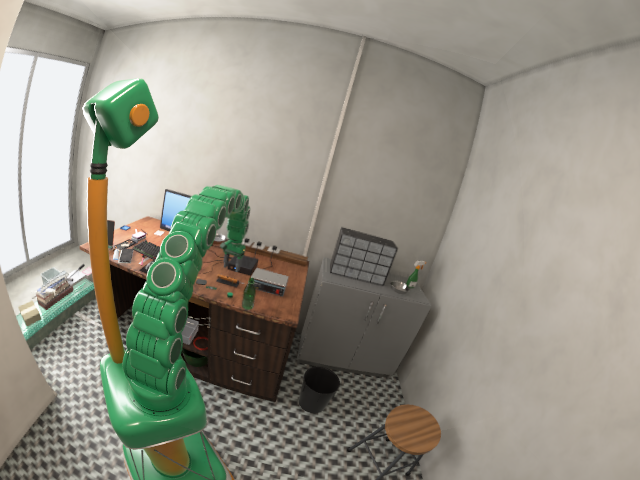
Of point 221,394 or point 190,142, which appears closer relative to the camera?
point 221,394

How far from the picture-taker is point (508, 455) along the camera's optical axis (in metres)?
0.630

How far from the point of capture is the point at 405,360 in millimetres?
1975

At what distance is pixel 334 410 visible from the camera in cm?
154.5

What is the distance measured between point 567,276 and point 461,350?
2.645 feet

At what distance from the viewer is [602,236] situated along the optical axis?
56.1 cm

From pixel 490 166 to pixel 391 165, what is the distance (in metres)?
0.725

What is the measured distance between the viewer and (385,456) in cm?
122.2

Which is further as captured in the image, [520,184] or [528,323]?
[520,184]

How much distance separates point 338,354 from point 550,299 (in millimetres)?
1481

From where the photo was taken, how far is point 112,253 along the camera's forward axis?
1.256 metres

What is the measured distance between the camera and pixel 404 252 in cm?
201.1

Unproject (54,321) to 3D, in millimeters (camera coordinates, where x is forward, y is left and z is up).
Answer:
(1186, 2066, -634)

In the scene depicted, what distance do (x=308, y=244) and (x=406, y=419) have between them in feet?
4.589

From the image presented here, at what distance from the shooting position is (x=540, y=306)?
832 millimetres

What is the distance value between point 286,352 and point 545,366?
4.236 feet

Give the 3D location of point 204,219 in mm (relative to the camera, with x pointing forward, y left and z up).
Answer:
(645, 308, 55)

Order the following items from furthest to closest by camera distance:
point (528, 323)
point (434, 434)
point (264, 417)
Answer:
point (264, 417)
point (434, 434)
point (528, 323)

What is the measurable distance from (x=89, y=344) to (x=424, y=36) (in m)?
3.185

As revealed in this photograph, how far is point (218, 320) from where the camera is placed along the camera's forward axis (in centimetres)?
127.2

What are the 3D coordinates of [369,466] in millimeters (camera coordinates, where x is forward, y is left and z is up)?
(1140, -302, -1382)

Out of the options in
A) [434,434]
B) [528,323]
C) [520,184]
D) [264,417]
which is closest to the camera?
[528,323]

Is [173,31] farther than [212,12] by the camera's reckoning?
Yes
